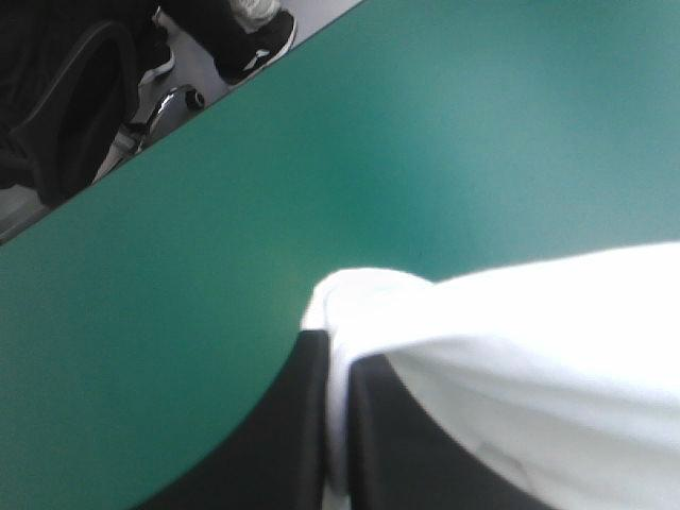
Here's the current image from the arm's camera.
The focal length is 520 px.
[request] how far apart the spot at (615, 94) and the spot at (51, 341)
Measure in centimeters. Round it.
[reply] 41 centimeters
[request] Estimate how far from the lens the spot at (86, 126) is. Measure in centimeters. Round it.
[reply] 131 centimeters
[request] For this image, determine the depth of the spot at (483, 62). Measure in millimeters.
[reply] 311 millimeters
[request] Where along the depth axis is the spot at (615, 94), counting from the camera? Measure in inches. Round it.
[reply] 10 inches
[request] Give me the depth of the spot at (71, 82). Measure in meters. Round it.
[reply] 1.21 meters
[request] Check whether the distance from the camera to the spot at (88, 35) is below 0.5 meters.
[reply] no
